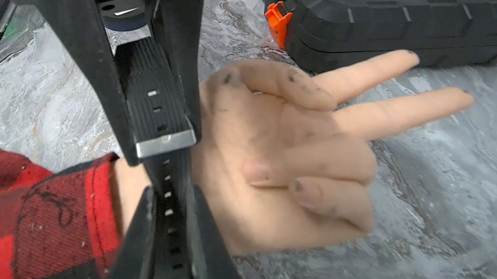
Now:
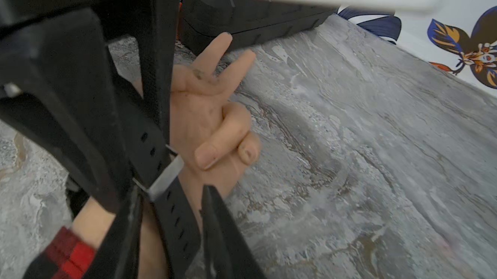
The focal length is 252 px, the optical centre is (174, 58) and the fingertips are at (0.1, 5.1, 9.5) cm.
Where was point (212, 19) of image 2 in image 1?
[321, 32]
